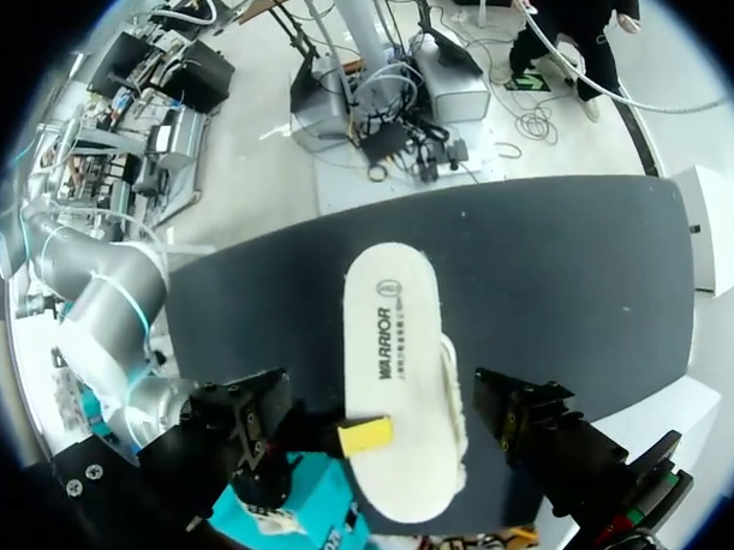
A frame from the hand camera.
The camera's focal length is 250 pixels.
> In this picture, how far from the camera is the point at (445, 250)? Answer in centimetres. A rough figure will do. Return JSON.
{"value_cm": 31}
> Determine whether the point at (550, 107) is located at a distance greater than 200cm from the camera. Return JSON.
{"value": false}
> What's the range from the camera to the insole @ (391, 340)? Answer in centimetres. A rough figure will do. Return JSON.
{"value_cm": 17}
> What's the depth to the point at (385, 287)? Answer in centimetres. A rough figure will do. Return JSON.
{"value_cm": 17}
> Camera-to-point at (489, 193) range? Answer in centimetres. A rough figure will do. Return JSON.
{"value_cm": 29}
> distance camera the point at (255, 139)
Answer in centimetres. A rough figure will do. Return JSON.
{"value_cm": 131}
> How far from the camera would you say the point at (334, 437) is? Answer in centimetres. A rough figure will do. Return JSON.
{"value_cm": 15}
